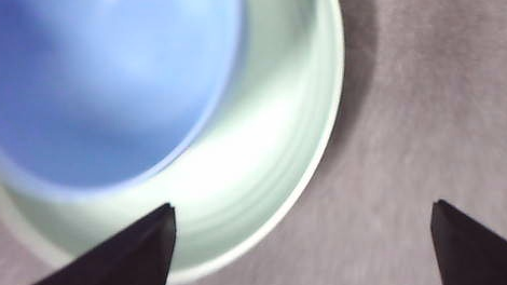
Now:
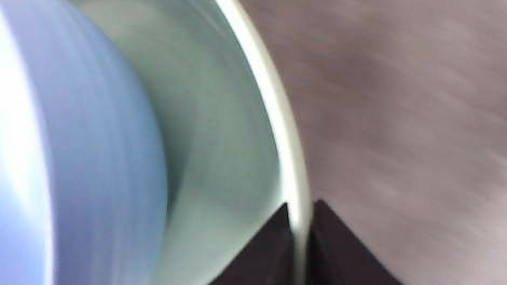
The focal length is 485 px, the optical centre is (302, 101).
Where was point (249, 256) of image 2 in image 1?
on the gripper
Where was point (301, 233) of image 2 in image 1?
moved
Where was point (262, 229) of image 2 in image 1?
on the gripper
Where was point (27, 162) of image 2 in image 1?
out of view
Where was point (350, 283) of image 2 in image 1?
on the gripper
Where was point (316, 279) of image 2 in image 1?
on the gripper
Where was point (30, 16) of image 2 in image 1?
out of view
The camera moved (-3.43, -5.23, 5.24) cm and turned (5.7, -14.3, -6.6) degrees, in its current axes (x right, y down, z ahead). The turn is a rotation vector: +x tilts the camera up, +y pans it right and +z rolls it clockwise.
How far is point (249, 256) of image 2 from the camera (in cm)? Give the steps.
Same point in image 1: it moves with the camera, so can't triangulate
Estimated depth ≈ 9.3 cm
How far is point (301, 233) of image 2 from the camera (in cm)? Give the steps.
Same point in image 1: it moved, so can't triangulate
Estimated depth ≈ 10.4 cm
